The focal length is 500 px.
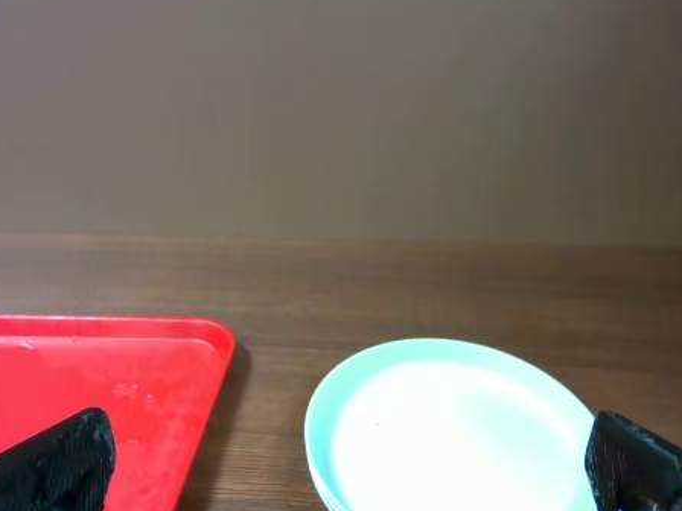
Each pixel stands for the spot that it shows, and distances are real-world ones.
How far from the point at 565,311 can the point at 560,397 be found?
16.6cm

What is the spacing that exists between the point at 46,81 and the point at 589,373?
642 mm

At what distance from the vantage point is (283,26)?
0.524 metres

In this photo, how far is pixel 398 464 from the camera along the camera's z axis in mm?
308

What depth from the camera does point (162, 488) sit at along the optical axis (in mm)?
296

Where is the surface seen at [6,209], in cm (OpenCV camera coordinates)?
(-43.8, -6.1, 65.1)

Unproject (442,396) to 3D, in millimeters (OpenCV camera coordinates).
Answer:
(74, 102, 357)

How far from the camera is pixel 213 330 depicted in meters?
0.429

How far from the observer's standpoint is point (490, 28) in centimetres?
50.9

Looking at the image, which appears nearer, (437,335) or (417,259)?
(437,335)

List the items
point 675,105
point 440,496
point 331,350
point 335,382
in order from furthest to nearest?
point 675,105, point 331,350, point 335,382, point 440,496

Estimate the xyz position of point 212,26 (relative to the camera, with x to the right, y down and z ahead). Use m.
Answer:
(-0.138, -0.246, 0.530)

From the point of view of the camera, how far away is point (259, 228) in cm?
63.4

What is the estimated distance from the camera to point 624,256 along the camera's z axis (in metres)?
0.580

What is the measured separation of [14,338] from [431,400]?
363 mm

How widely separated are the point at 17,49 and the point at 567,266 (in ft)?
2.198

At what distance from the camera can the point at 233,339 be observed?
416mm

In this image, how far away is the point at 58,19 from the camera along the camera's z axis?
1.767ft

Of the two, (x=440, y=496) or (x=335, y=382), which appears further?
(x=335, y=382)

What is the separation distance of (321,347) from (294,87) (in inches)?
11.70

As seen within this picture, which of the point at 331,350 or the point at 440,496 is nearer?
the point at 440,496

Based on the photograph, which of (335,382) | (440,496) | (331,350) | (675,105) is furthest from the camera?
(675,105)

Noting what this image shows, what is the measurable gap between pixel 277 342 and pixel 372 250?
211 mm
